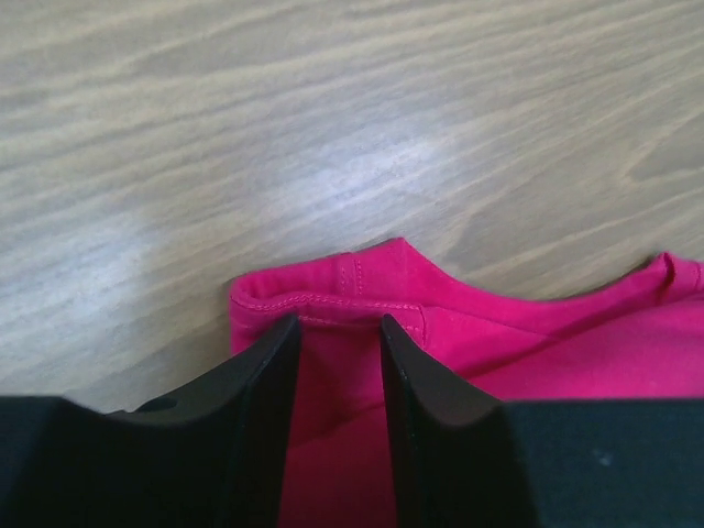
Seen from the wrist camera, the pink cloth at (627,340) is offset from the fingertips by 12.5 centimetres right.
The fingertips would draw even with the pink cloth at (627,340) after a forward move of 1.1 centimetres.
